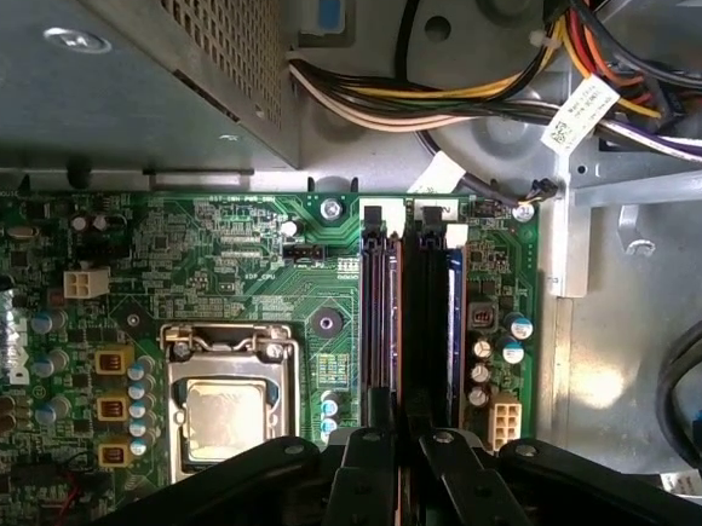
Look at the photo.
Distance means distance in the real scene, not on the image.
Q1. Distance between point x=124, y=36 and point x=352, y=256 please
A1. 0.135 m.

Q2. How far is point x=120, y=246 from me, looking through this camera?
A2. 0.184 m.

Q3. What's the distance to the green motherboard at x=252, y=265 from the camera position?
A3. 0.184 m.

Q4. Does point x=211, y=483 appear deeper in the image than point x=504, y=305? (yes/no)
A4. No.

Q5. closer to camera: point x=32, y=391 or point x=239, y=17?
A5. Point x=239, y=17.

Q6. the depth at point x=124, y=36?
A6. 0.052 m.

